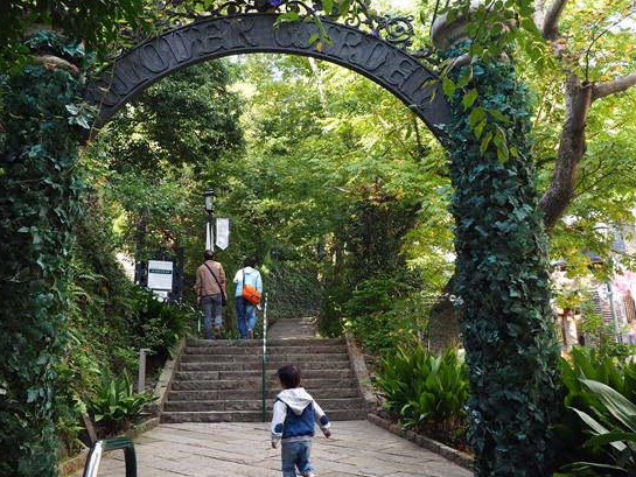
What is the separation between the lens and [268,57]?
2005 cm

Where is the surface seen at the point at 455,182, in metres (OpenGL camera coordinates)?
(1.02, 0.42, -4.86)

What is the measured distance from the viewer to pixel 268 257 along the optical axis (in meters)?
19.2

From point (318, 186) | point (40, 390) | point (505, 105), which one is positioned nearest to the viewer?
point (40, 390)

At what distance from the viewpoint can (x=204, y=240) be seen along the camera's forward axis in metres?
17.0

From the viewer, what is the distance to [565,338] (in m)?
14.6

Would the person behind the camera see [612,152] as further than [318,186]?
No

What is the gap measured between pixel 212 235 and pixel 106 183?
714 cm

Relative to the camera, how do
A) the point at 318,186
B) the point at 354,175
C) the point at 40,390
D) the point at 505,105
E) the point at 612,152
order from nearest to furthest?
the point at 40,390
the point at 505,105
the point at 612,152
the point at 354,175
the point at 318,186

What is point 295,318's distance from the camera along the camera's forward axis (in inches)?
878

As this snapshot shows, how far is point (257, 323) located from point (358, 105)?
830 centimetres

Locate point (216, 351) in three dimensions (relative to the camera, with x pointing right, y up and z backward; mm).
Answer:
(-1882, -2091, -11758)

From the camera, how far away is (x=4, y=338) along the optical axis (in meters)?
3.79

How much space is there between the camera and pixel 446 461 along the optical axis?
666 cm

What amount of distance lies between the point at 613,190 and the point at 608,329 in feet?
11.9

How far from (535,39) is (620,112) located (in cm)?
779

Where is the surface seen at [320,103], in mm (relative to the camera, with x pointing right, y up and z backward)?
(54, 3728, -17539)

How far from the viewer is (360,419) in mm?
9612

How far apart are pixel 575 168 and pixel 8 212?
19.8 ft

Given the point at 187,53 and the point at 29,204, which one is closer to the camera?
the point at 29,204

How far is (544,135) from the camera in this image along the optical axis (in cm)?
960

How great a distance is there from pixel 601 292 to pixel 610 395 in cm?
1729

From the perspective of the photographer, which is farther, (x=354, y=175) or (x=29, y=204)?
(x=354, y=175)
